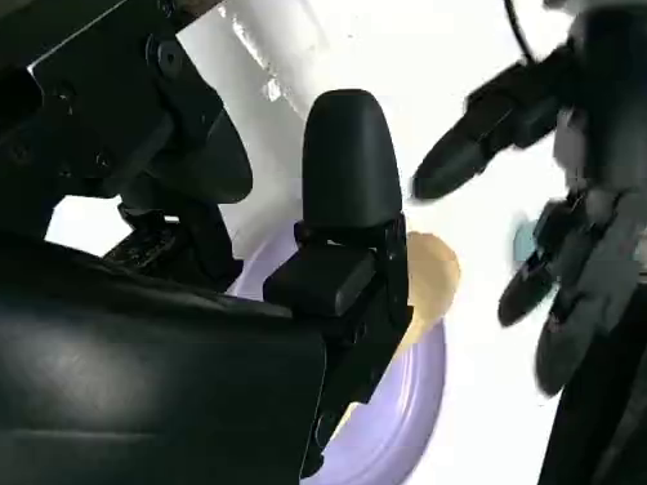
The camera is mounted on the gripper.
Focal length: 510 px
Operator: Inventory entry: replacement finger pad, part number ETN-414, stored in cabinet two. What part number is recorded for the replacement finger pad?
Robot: The recorded part number is ETN-414.
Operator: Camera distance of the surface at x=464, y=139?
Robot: 22.7 cm
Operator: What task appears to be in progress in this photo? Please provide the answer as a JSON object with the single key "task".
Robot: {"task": "handling a tan item at a purple plate with robotic hands"}
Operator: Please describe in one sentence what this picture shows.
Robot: The picture shows a close view of a black robotic hand in front of a purple plate and a tan item on a white surface, with a second dark robotic hand blurred at the right.
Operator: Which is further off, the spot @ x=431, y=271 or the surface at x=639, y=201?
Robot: The spot @ x=431, y=271
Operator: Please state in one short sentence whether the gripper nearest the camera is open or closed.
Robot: The nearest gripper is a multi-fingered hand that appears at least partly open, with a gap visible between its digits.
